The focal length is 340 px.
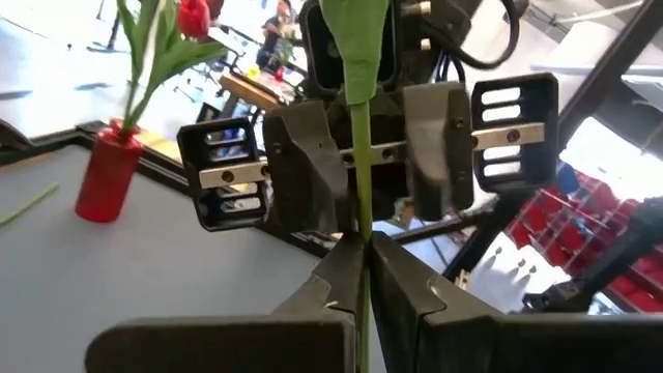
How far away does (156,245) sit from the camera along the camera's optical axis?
449 millimetres

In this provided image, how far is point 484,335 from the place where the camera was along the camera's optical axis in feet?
0.124

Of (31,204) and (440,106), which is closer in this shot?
(440,106)

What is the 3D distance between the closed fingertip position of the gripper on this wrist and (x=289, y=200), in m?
0.060

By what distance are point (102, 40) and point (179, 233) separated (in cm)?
434.2

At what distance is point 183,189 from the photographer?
1.937 feet

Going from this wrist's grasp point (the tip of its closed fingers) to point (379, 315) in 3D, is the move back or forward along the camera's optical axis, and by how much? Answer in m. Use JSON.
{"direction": "back", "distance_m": 0.022}

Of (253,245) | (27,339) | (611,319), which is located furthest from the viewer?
(253,245)

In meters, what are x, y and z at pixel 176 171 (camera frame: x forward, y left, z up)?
(0.621, 0.294, 0.034)

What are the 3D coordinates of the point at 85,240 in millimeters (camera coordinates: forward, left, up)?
(396, 297, -61)

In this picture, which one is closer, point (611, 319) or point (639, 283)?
point (611, 319)

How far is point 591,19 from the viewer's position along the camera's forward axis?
11.836ft

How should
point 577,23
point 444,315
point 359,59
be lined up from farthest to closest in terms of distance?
1. point 577,23
2. point 359,59
3. point 444,315

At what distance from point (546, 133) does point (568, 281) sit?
2.339 feet

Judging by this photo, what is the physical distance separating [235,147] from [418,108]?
0.301 ft

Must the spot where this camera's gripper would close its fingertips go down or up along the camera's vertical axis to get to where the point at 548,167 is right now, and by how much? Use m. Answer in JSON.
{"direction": "up", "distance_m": 0.030}

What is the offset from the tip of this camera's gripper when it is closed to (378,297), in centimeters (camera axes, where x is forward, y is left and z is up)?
(-2.3, -0.1, -0.9)

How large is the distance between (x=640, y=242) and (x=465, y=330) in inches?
31.00

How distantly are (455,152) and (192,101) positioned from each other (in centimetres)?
399.2

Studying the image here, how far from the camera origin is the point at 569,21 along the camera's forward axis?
12.457ft

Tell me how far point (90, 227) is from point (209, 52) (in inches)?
10.42

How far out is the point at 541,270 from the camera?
4438mm

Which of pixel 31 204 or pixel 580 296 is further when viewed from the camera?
pixel 580 296

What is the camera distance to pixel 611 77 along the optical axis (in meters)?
0.535

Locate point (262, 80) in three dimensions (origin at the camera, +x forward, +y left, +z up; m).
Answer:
(1.984, 0.428, 0.648)

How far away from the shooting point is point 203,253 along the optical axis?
48.4 centimetres

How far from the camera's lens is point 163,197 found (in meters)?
0.549
